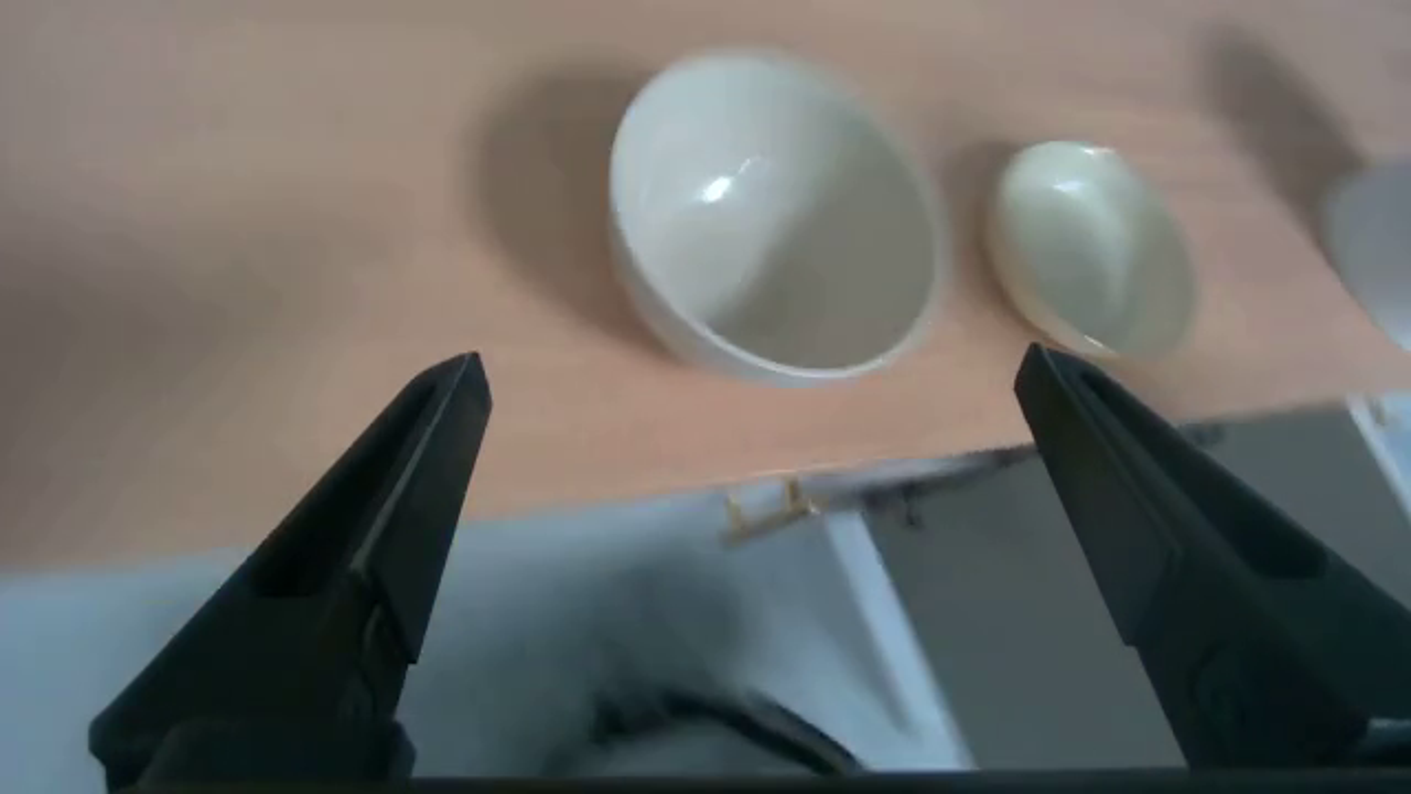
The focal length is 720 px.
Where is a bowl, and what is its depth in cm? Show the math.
Location: (1090, 261)
Endpoints: (1007, 167), (1175, 345)
Apparent size = √((1175 - 1007)² + (345 - 167)²) = 245 px
Real size ≈ 14.2 cm
Depth = focal length · real size / apparent size = 720 · 14.2 / 245 = 41.7 cm
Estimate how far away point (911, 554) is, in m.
1.012
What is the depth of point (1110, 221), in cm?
45.8
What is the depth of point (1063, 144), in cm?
43.0
